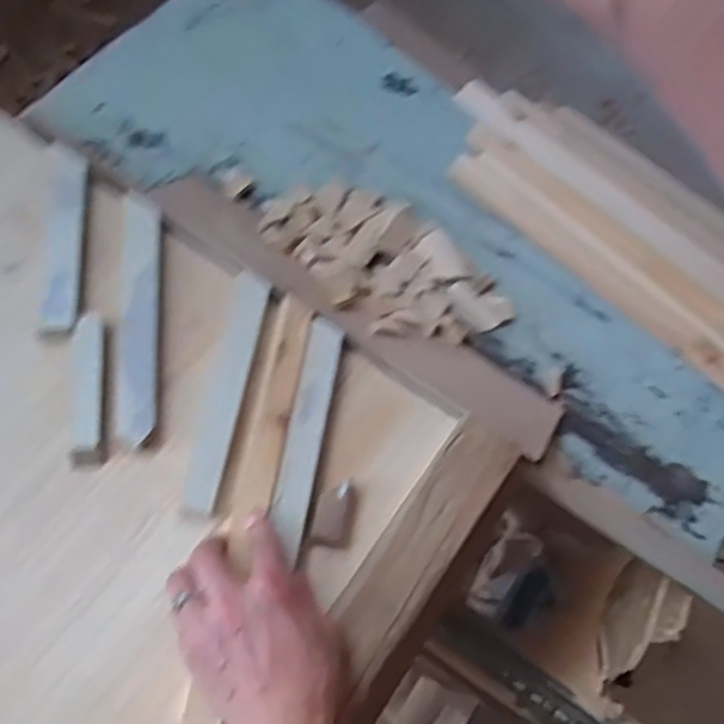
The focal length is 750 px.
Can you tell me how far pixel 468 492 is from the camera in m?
0.568

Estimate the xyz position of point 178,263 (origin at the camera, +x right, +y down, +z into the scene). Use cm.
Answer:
(-16.6, -8.9, 68.2)

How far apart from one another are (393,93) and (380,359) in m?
0.363

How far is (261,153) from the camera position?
0.806 meters

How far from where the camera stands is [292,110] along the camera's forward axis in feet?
2.830

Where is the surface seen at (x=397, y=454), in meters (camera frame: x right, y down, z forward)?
(0.029, 0.075, 0.613)

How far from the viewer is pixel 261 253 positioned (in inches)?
27.40

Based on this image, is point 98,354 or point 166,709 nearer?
point 166,709

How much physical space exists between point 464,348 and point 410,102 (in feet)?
1.041

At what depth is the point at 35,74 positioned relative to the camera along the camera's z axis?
1.793 m

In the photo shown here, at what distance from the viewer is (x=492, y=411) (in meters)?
0.648

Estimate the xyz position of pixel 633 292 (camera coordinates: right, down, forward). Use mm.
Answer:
(268, -69, 742)

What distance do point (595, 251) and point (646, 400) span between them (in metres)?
0.158

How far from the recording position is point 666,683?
4.123 ft

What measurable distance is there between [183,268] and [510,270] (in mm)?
319

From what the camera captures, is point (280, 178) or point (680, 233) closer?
point (680, 233)

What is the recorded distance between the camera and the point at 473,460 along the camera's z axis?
22.78 inches

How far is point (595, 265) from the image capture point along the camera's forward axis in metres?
0.752

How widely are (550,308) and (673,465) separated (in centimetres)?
18.4

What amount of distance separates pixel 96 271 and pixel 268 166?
0.234 m

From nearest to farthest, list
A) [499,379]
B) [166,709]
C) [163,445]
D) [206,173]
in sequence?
[166,709], [163,445], [499,379], [206,173]

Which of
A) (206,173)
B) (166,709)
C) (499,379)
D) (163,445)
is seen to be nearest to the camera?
(166,709)

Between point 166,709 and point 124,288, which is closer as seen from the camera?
point 166,709
